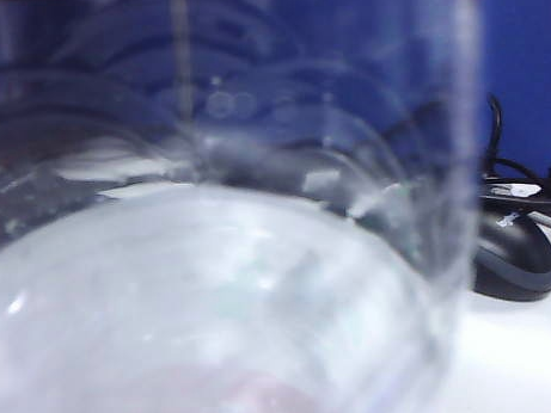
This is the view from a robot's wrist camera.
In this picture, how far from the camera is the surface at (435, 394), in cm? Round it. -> About 20 cm.
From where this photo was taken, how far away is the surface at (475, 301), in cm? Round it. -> About 27 cm.
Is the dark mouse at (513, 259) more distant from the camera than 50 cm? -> Nope.
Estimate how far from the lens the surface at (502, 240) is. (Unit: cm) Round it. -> About 27 cm.
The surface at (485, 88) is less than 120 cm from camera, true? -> Yep.
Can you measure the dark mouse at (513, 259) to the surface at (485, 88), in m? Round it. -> About 0.26 m.
